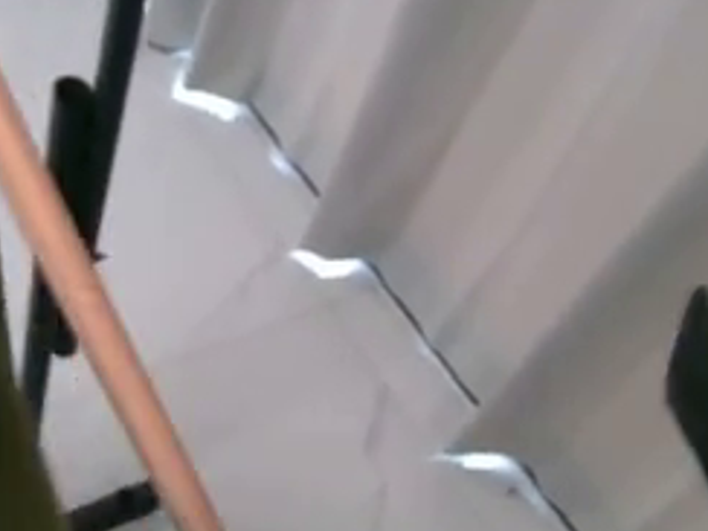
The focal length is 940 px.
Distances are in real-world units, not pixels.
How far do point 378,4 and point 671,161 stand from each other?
52.1 centimetres

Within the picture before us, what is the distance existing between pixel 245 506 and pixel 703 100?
0.76 meters

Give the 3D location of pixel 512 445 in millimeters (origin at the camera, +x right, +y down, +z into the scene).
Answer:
(228, 266, 1391)

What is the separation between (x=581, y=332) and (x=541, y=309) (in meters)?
0.16

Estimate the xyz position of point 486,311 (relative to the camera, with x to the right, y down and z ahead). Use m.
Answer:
(0.194, 0.072, 1.441)

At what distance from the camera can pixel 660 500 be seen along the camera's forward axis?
1.26 metres

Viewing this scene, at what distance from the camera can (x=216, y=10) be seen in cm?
162.2

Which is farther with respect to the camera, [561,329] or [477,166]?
[477,166]

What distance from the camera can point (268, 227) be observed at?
5.271 feet

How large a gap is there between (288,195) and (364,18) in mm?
346

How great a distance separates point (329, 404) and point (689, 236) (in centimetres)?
58.8

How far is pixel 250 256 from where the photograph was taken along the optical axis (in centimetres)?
155.4

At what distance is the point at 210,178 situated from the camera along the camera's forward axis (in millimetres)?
1632

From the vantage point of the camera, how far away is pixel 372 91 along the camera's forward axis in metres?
1.33

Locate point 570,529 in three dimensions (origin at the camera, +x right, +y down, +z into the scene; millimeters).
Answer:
(319, 396, 1410)

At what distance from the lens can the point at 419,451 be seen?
142.2 centimetres

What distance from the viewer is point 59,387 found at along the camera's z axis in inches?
50.55

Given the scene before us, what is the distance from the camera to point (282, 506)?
1.29 metres

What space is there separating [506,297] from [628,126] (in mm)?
333
